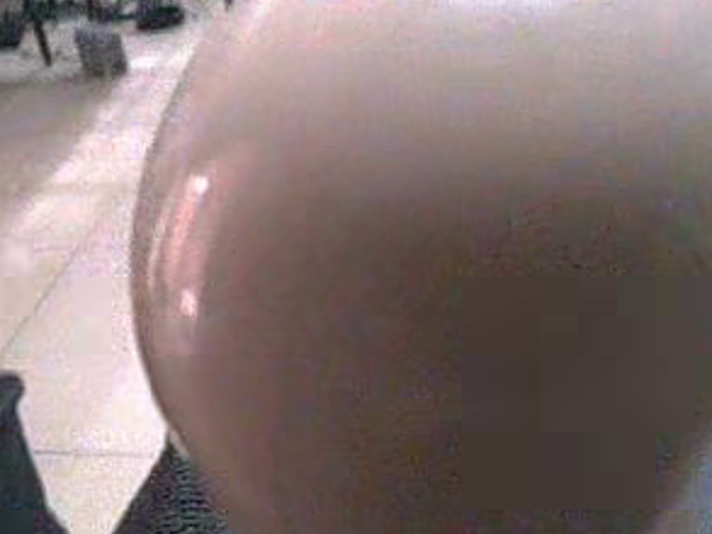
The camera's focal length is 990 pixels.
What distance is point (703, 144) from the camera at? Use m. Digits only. 0.063
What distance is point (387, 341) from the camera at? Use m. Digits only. 0.063
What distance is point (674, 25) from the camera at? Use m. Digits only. 0.064
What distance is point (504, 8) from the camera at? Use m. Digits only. 0.063
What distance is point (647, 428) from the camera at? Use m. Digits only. 0.066
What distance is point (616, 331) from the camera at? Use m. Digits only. 0.062
